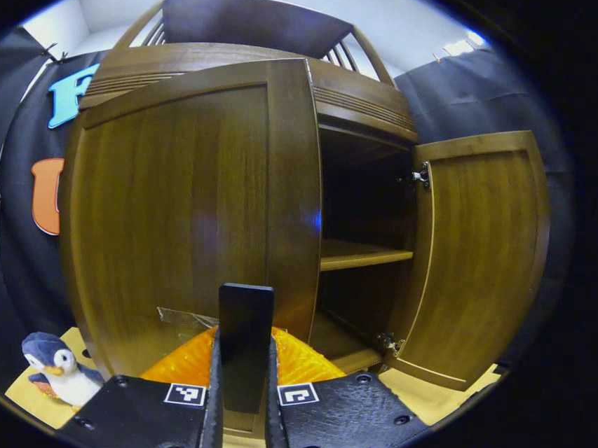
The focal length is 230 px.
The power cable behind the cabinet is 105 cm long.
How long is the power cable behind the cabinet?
The power cable is 105 cm long.
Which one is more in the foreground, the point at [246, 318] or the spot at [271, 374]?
the spot at [271, 374]
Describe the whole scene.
A brown wooden cabinet fills most of the view, with its right door swung open on a mostly empty interior. A black gripper with orange parts reaches in from the bottom, and a plush penguin sits at the lower left. Dark fabric hangs behind, with a blue letter and an orange letter on the left.
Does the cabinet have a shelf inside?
Yes, it does.
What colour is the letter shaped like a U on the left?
The U-shaped letter is orange.
